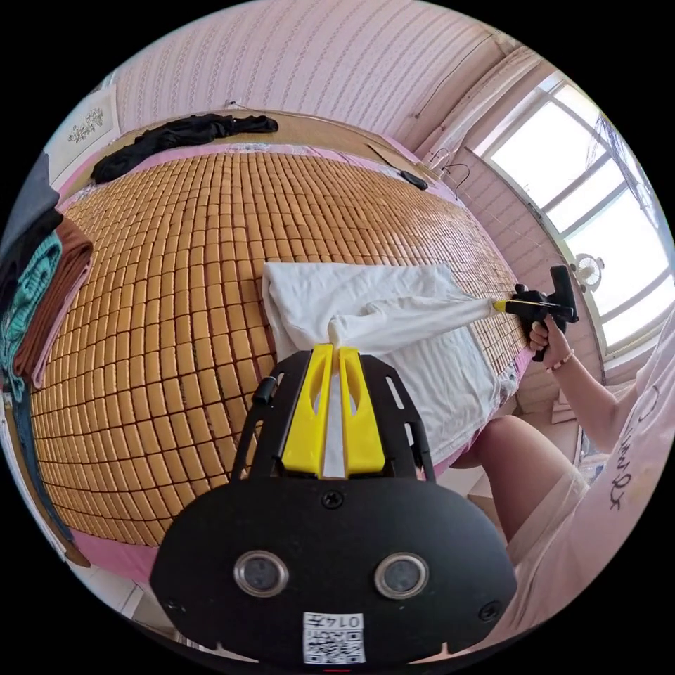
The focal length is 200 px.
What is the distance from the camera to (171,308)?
8.46 inches

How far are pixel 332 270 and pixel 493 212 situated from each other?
1.90 m

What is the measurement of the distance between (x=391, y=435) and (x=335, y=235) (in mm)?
413

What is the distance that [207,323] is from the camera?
0.23m

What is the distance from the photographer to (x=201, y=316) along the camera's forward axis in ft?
0.75

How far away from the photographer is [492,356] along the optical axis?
0.46 metres

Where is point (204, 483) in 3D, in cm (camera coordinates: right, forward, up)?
(-16.0, 16.4, -16.5)

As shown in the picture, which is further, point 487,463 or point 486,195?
point 486,195

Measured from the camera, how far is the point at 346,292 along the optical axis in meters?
0.32

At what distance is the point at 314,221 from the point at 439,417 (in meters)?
0.46

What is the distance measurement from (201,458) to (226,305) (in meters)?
0.20

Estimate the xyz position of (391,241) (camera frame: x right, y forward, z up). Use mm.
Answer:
(132, 452, 258)

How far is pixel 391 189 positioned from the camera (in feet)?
1.97

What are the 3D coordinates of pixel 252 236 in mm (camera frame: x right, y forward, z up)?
(-158, 304, 192)

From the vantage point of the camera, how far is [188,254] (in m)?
0.24

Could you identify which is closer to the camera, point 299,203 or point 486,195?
point 299,203

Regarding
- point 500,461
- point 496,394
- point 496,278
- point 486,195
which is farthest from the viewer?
point 486,195

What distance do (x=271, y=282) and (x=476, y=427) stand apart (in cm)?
48.5

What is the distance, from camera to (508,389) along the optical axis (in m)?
0.46

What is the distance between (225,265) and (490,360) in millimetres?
642

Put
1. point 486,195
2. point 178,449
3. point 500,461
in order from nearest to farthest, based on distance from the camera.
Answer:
point 178,449 < point 500,461 < point 486,195

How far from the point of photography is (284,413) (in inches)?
3.00

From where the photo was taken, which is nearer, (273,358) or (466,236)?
(273,358)
